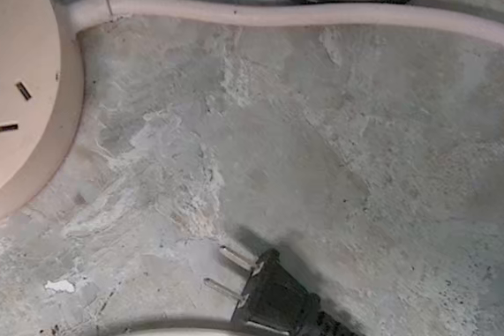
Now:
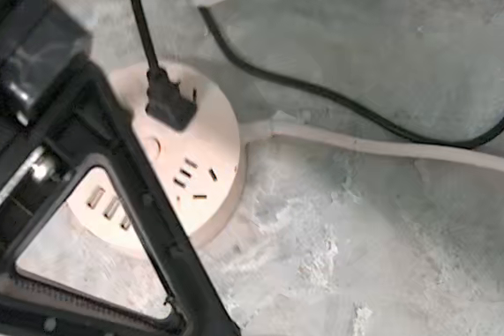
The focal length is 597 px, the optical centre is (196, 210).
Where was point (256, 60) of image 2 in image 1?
out of view
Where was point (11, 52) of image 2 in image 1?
moved
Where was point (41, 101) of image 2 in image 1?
moved
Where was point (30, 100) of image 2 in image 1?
moved
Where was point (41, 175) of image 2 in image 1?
moved
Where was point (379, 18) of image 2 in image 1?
out of view
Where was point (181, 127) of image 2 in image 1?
out of view
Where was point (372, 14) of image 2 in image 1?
out of view
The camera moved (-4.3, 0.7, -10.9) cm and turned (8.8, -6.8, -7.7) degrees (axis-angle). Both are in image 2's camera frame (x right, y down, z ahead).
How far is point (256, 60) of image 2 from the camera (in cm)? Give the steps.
Same point in image 1: out of view, so can't triangulate
Depth ≈ 37.9 cm
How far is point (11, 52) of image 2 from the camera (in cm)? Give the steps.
Same point in image 1: it moved, so can't triangulate
Depth ≈ 10.9 cm
